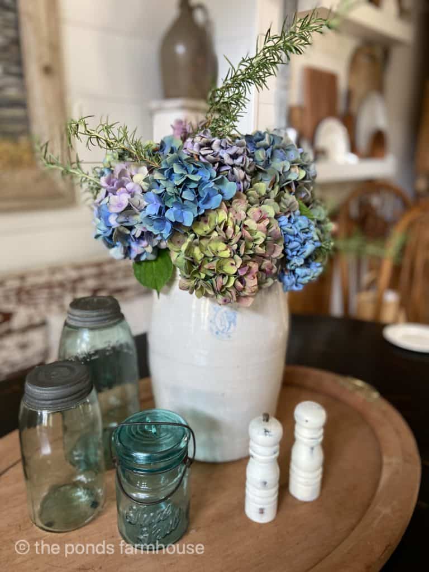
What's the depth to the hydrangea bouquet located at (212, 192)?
About 831 mm.

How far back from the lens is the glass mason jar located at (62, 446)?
I'd estimate 980 mm.

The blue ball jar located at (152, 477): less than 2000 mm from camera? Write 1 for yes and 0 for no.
1

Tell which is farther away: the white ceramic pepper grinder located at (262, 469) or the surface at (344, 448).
I'd go with the surface at (344, 448).

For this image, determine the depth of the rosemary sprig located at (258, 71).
Roughly 889 mm from the viewpoint.

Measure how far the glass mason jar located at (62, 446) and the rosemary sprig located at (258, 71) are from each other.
Best guess: 599 mm.

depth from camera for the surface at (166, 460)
The surface at (166, 460) sits about 805 mm away.

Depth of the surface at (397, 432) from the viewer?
Around 1075 mm.

